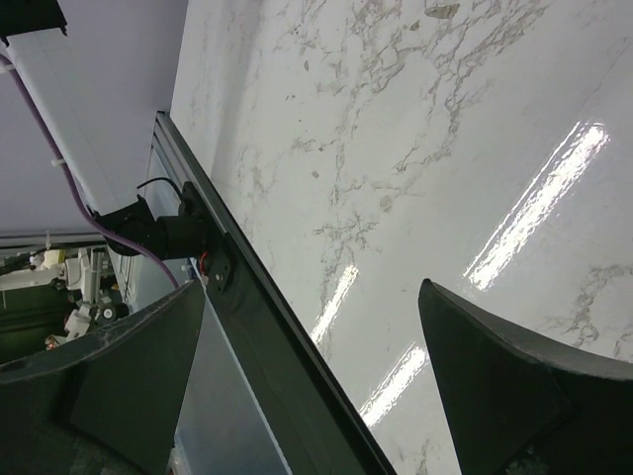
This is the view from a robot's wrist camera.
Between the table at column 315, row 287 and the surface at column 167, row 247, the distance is 9.6 inches.
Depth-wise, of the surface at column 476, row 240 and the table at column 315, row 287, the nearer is the surface at column 476, row 240.
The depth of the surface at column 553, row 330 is 8.3 inches.
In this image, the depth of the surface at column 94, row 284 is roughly 55.4 inches.
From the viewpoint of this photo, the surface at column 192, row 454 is 27.3 inches away.
